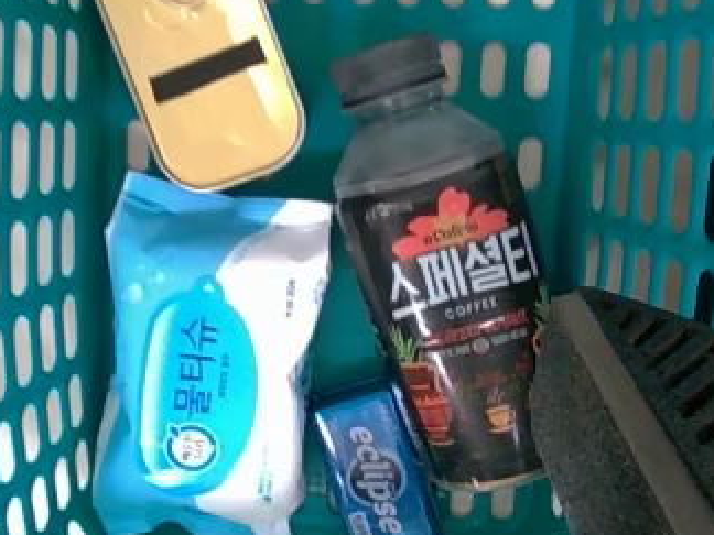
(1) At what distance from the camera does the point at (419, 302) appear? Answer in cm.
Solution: From the lens, the point at (419, 302) is about 30.0 centimeters away.
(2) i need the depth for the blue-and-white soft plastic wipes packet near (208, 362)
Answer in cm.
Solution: The estimated depth of the blue-and-white soft plastic wipes packet near (208, 362) from the camera is 31.7 centimeters.
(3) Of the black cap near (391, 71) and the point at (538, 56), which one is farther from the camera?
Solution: Of the pair the point at (538, 56) and the black cap near (391, 71), the one farther out is the point at (538, 56).
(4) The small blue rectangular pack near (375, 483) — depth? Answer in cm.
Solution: In this image, the depth of the small blue rectangular pack near (375, 483) is roughly 35.8 centimeters.
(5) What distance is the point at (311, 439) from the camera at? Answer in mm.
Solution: Measured from the camera, the point at (311, 439) is 369 millimeters away.
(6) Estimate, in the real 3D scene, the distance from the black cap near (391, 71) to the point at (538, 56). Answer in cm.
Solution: Between the black cap near (391, 71) and the point at (538, 56), the distance is 8.5 centimeters.
